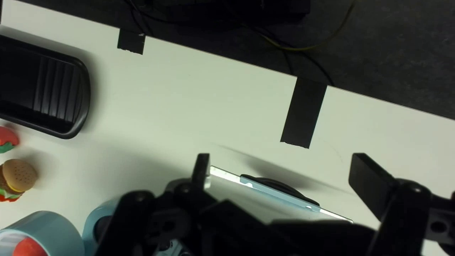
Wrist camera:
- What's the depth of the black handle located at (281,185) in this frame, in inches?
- Approximately 18.1 inches.
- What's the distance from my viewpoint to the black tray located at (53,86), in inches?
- Approximately 19.5 inches.
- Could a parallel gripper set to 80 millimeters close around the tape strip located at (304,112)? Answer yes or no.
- Yes.
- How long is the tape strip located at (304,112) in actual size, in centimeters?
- Approximately 11.2 centimeters.
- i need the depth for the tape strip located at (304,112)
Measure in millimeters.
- Approximately 437 millimeters.
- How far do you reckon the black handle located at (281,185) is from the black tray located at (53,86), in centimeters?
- Approximately 46.4 centimeters.
